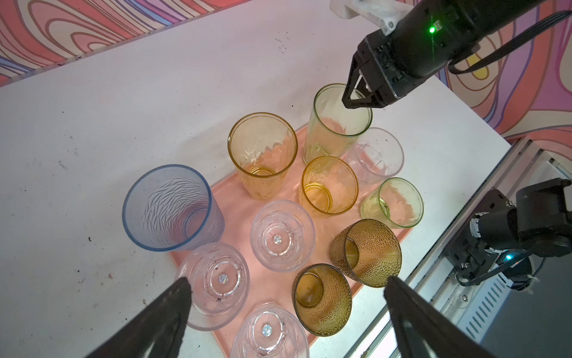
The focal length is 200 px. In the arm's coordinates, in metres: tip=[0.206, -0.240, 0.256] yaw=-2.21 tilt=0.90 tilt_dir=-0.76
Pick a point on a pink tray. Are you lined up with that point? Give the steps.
Pink tray: pixel (267, 288)
Where the gripper would land if lowered straight down: (264, 277)
Error right in the image ≈ 0.005 m
Error up in the image ≈ -0.014 m
Image right, in the arm's axes = (cos(yaw), sin(yaw)) = (cos(-2.21), sin(-2.21)) = (-0.597, -0.803)
Image up, in the arm's axes = (-sin(yaw), cos(yaw)) = (0.803, -0.597)
Move = error right × image right + error up × image up = 0.005 × (-0.597, -0.803) + (-0.014) × (0.803, -0.597) = (-0.014, 0.004) m
New position = tip + move = (0.206, -0.240) + (-0.014, 0.004) = (0.192, -0.236) m
Length of the move = √((-0.014)² + 0.004²) = 0.015 m
Lined up (within 0.02 m)? 0.015 < 0.02, so yes
